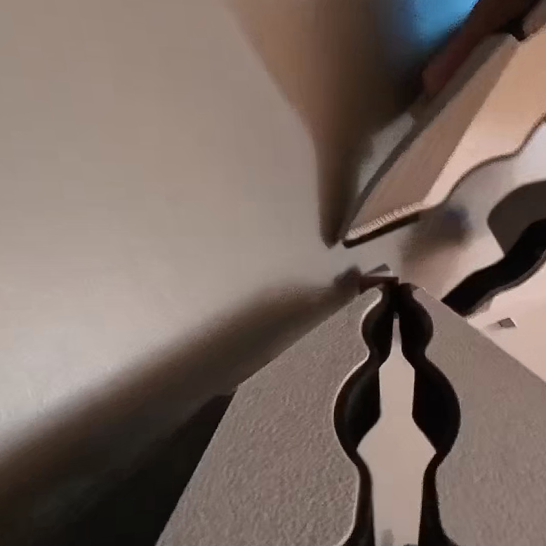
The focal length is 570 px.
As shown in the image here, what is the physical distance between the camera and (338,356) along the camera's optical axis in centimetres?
10.3

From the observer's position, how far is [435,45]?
0.20 metres

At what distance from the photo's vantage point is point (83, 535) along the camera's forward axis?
0.07 m

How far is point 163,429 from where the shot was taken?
4.79 inches

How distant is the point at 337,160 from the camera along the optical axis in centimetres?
16.5

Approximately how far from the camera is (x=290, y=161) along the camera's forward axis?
154mm

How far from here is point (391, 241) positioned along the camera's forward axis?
174 millimetres

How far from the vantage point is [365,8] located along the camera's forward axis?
0.18 meters

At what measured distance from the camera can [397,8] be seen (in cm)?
19.3

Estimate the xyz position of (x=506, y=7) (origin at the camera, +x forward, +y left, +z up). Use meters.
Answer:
(0.165, -0.071, 0.078)
